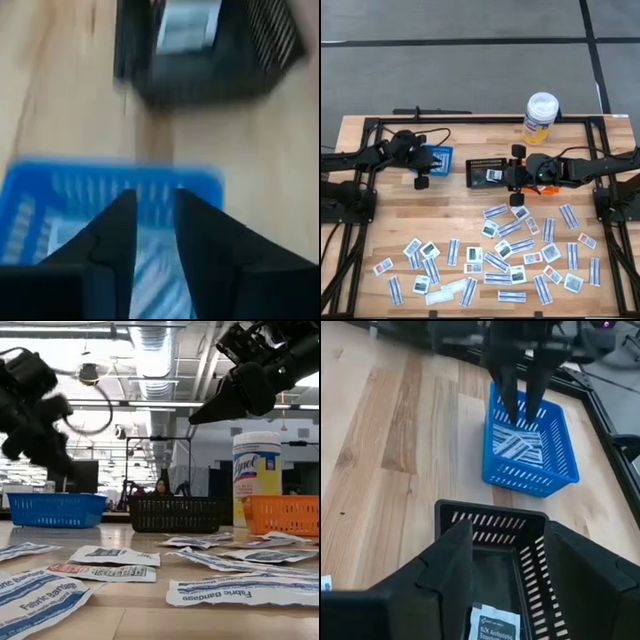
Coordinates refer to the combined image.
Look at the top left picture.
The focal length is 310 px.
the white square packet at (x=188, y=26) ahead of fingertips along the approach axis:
18.6 cm
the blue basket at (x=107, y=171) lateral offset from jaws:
left by 2.1 cm
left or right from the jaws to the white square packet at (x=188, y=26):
right
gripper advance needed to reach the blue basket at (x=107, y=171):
4.8 cm
